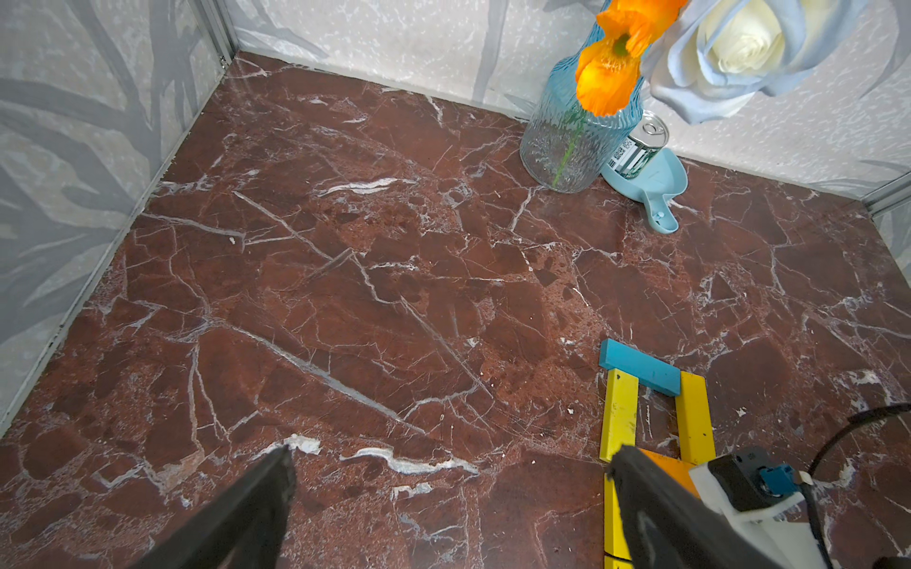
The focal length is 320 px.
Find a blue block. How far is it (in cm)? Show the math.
Position in the image: (659, 376)
Opposite edges: (600, 350), (680, 385)
Apparent span = √((680 − 600)² + (385 − 350)²) = 87 px
Physical span ≈ 9.6 cm
Distance from the camera = focal length × physical span / apparent span = 320 × 9.6 / 87 = 35.3 cm
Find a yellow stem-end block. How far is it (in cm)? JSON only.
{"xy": [615, 550], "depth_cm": 28.1}
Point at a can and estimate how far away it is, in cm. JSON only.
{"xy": [646, 139], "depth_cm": 44.9}
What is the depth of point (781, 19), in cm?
14.6
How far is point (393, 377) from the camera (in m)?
0.32
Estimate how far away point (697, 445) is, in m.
0.33
